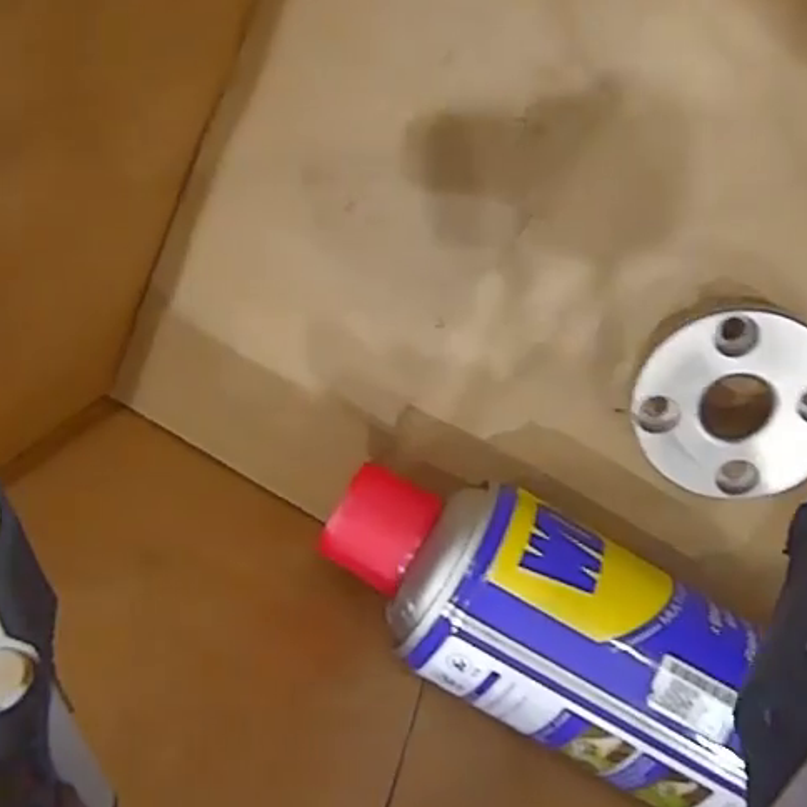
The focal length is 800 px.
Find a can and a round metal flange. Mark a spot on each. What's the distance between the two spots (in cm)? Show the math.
Can: at (519, 611), depth ~ 22.6 cm
Round metal flange: at (741, 395), depth ~ 23.7 cm
Offset in the image plane ~ 9.3 cm
Depth offset = 23.7 - 22.6 = 1.1 cm
Distance = sqrt(offset in the image plane**2 + depth offset**2) = sqrt(9.3**2 + 1.1**2) = 9.4 cm
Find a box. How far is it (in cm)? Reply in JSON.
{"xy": [162, 60], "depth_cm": 20.1}
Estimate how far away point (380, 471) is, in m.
0.252
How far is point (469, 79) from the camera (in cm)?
22.5
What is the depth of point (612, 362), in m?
0.247
